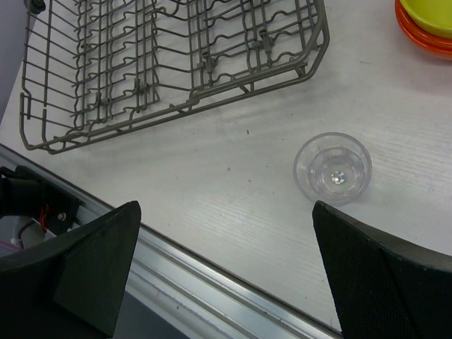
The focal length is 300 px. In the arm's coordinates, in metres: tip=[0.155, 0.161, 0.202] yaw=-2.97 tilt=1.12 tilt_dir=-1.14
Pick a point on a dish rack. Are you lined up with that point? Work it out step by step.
Dish rack: at (125, 57)
Where the gripper would land, going straight down: (309, 209)
Error right in the picture ≈ -0.283 m
Error up in the picture ≈ 0.250 m
Picture right, in the arm's axes = (cos(yaw), sin(yaw)) = (cos(-2.97), sin(-2.97)) = (-0.985, -0.171)
Picture up, in the arm's axes = (-sin(yaw), cos(yaw)) = (0.171, -0.985)
Move = error right × picture right + error up × picture up = -0.283 × (-0.985, -0.171) + 0.250 × (0.171, -0.985) = (0.322, -0.198) m
Target = tip + move = (0.155, 0.161) + (0.322, -0.198) = (0.477, -0.037) m
Length of the move = √(0.322² + (-0.198)²) = 0.378 m
Lined up (within 0.02 m)? 0.378 ≥ 0.02, so no
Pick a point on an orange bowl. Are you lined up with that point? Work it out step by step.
Orange bowl: at (442, 49)
Where the gripper would land, going straight down: (309, 209)
Error right in the picture ≈ 0.125 m
Error up in the picture ≈ 0.125 m
Picture right, in the arm's axes = (cos(yaw), sin(yaw)) = (cos(-2.97), sin(-2.97)) = (-0.985, -0.171)
Picture up, in the arm's axes = (-sin(yaw), cos(yaw)) = (0.171, -0.985)
Move = error right × picture right + error up × picture up = 0.125 × (-0.985, -0.171) + 0.125 × (0.171, -0.985) = (-0.102, -0.144) m
Target = tip + move = (0.155, 0.161) + (-0.102, -0.144) = (0.053, 0.017) m
Length of the move = √((-0.102)² + (-0.144)²) = 0.176 m
Lined up (within 0.02 m)? 0.176 ≥ 0.02, so no
